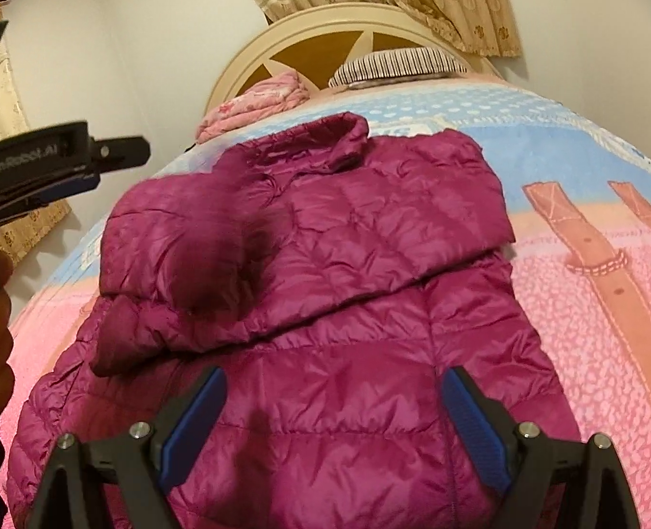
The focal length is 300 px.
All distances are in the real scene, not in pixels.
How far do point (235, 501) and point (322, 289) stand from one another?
0.117m

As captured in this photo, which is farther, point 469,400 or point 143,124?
point 143,124

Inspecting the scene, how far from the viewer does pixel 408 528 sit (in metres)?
0.066

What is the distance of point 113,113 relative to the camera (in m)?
1.518

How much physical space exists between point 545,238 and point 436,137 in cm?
15.8

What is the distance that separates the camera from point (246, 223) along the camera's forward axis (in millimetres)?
260

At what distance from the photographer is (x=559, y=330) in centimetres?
11.6

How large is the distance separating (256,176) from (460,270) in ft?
0.939

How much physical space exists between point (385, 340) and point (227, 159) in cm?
35.4

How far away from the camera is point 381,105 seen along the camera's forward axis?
67.6cm

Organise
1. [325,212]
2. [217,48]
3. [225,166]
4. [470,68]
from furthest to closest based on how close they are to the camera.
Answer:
[217,48]
[470,68]
[225,166]
[325,212]

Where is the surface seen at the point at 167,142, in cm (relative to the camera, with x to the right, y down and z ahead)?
(-119.3, -94.6, 190.6)

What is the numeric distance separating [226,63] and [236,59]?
3.97 inches

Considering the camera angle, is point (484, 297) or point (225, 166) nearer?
point (484, 297)

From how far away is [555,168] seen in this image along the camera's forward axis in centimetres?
24.9

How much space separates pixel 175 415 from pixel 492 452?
0.090 metres

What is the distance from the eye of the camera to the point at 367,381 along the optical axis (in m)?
0.113

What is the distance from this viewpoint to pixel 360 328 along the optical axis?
14.2 cm

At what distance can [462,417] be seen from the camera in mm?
79

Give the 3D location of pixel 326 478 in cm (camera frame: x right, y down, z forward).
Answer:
(0.0, 7.5, 8.5)

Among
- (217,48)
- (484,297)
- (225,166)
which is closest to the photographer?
(484,297)

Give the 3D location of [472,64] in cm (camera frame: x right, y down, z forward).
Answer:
(75.3, -107.6, 116.7)

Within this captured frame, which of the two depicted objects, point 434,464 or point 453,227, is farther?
point 453,227
